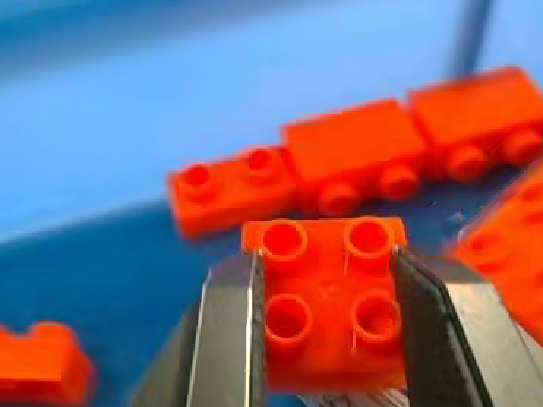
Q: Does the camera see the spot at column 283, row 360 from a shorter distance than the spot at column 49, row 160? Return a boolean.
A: True
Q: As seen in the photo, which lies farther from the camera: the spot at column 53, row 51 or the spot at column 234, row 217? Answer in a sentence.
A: Of the pair the spot at column 53, row 51 and the spot at column 234, row 217, the one farther out is the spot at column 234, row 217.
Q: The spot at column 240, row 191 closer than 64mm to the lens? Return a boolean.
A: False
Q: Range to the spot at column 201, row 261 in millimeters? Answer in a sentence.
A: The camera is separated from the spot at column 201, row 261 by 140mm.
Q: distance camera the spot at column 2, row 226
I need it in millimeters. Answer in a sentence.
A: From the lens, the spot at column 2, row 226 is about 143mm away.
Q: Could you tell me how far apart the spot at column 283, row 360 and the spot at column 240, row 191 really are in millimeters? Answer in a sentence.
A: The real-world distance between the spot at column 283, row 360 and the spot at column 240, row 191 is approximately 58mm.
